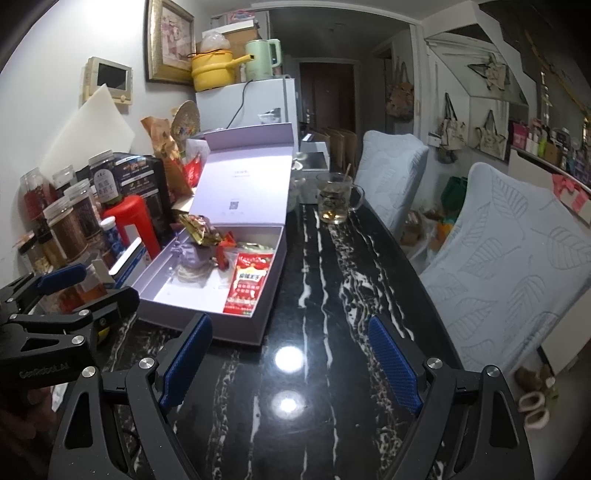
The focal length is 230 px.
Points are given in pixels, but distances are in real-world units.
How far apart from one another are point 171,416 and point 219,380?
8.2 centimetres

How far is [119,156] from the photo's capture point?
1.279ft

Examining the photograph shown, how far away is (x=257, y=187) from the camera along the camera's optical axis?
0.463m

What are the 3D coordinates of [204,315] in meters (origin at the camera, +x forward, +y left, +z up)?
(0.107, 0.044, -0.032)

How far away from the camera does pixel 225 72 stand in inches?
32.39

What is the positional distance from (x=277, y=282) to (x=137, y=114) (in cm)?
81.0

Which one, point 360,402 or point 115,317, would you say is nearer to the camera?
point 115,317

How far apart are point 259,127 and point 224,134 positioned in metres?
0.093

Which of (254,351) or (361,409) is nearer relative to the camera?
(361,409)

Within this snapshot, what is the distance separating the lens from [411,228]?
162.1 centimetres

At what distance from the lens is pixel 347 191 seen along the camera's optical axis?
0.499 m

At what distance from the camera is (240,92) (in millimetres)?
900

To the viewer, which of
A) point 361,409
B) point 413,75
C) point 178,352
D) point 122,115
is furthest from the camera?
point 413,75

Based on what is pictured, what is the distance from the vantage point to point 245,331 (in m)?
0.270

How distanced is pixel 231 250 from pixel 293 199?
0.825ft

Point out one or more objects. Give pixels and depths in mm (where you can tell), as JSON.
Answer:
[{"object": "pale lilac box", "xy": [237, 326], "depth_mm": 266}, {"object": "lilac cloth pouch", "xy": [194, 257], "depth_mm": 386}, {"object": "spoon", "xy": [347, 170]}, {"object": "gold foil bag", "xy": [200, 229], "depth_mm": 386}, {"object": "red snack packet", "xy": [249, 283], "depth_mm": 336}]

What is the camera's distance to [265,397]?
221 millimetres

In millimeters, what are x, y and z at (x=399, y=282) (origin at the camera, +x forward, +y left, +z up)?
(363, -190, -53)
